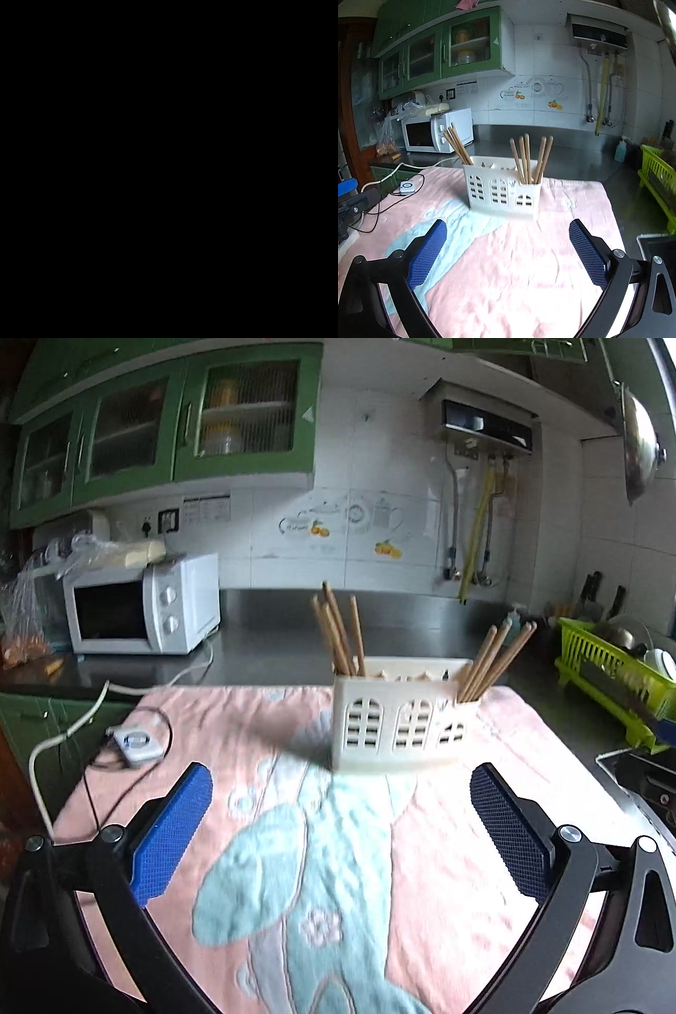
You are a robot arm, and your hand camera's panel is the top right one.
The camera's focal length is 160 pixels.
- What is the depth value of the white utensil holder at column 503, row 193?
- 38.5 cm
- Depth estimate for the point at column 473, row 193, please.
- 41.6 cm
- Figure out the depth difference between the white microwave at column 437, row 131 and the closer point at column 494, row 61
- 19.0 cm
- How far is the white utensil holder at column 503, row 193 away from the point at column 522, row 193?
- 4.6 cm
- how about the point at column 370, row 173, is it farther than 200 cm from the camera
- no
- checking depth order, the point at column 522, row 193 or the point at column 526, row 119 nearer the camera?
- the point at column 522, row 193
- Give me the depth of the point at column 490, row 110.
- 112.1 cm
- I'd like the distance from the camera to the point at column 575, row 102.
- 93.8 cm
